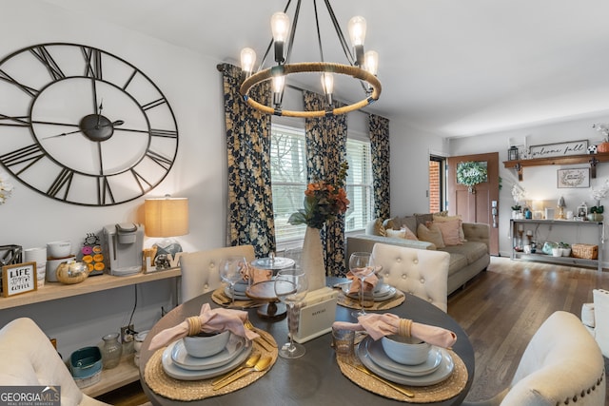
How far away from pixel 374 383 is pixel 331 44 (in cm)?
245

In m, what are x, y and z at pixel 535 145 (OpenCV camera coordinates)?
(4.46, -1.10, 5.46)

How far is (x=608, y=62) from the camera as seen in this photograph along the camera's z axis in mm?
2832

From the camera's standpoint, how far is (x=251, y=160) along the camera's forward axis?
2.75 metres

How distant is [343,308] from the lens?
1304 mm

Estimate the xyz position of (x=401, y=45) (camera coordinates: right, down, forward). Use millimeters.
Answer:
(834, -1363, 2438)

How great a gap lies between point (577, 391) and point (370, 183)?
12.8ft

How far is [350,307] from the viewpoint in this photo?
1303 mm

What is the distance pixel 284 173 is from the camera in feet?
10.7

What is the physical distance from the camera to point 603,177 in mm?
4844

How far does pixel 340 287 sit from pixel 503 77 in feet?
10.4

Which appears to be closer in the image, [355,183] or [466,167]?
[355,183]

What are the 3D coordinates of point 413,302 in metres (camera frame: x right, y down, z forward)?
(0.52, 0.48, 1.34)

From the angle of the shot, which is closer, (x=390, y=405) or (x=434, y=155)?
(x=390, y=405)

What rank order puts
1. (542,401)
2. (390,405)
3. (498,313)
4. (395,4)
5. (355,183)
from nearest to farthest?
1. (542,401)
2. (390,405)
3. (395,4)
4. (498,313)
5. (355,183)

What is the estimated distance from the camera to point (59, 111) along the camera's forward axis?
74.2 inches

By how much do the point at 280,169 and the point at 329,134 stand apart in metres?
0.82

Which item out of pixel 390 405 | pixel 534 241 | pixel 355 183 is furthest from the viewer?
pixel 534 241

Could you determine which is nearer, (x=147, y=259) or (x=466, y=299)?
(x=147, y=259)

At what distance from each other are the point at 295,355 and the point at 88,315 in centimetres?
185

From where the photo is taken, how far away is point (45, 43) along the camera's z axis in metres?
1.84

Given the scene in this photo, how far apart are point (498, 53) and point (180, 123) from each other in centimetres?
295

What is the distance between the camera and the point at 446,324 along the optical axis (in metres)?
1.14
